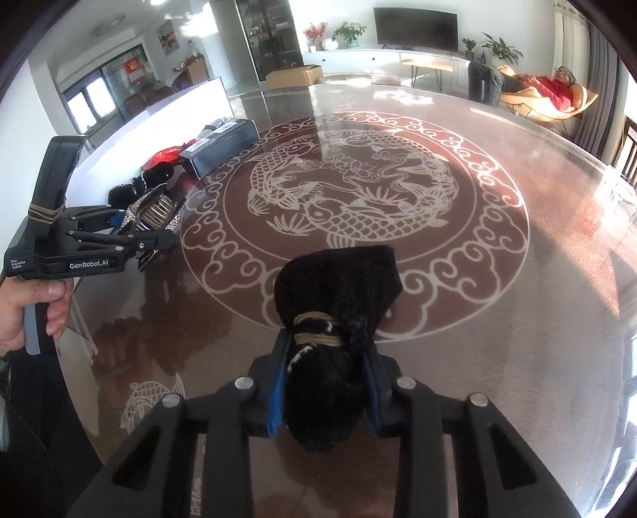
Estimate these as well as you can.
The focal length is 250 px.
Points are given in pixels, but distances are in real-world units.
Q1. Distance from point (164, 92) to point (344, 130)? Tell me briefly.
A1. Close to 4513 mm.

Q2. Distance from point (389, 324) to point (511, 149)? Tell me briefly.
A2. Close to 302 mm.

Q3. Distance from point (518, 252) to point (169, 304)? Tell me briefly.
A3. Close to 277 mm.

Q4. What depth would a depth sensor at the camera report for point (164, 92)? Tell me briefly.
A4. It's 2579 mm away.

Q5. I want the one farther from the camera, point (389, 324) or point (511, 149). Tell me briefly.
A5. It's point (511, 149).

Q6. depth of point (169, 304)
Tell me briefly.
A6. Looks like 168 mm.

